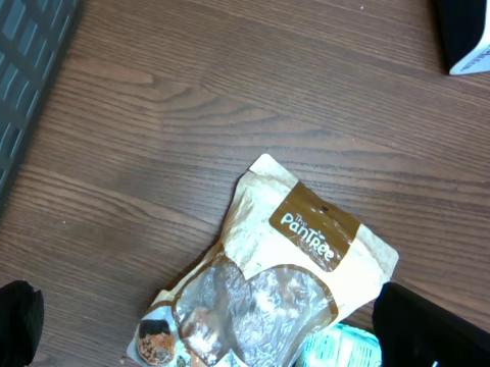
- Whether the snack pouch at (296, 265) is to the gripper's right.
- yes
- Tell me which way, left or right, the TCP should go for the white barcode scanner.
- right
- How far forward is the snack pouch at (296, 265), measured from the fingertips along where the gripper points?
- 15.5 cm
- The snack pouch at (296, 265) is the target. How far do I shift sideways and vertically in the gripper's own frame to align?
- right 8.6 cm, down 11.7 cm
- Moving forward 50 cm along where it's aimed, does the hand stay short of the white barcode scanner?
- no
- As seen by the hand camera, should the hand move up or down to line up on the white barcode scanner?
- up
